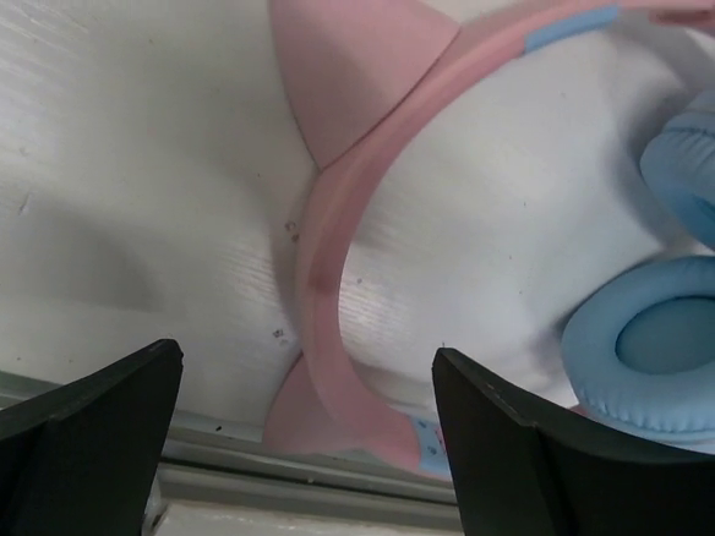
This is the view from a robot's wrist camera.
left or right the pointed cat ear at pixel (351, 55): Right.
camera range to the pointed cat ear at pixel (351, 55): 12.4 cm.
